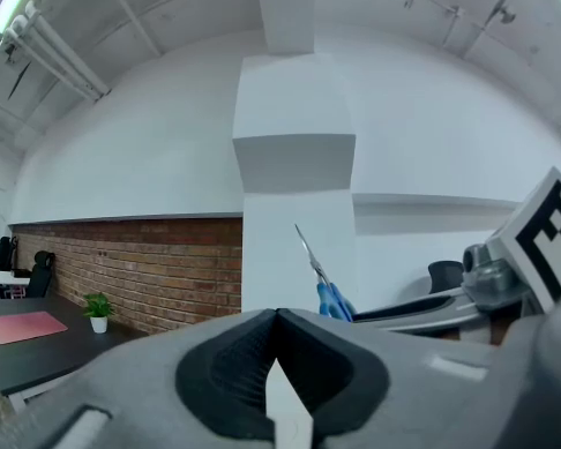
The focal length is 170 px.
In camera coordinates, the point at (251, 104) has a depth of 566 millimeters.
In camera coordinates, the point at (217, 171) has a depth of 753 millimeters.
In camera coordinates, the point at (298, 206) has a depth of 640 millimeters.
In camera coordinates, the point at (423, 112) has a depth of 719 millimeters.
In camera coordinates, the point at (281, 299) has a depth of 576 millimeters.
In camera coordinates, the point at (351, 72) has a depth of 801 millimeters.
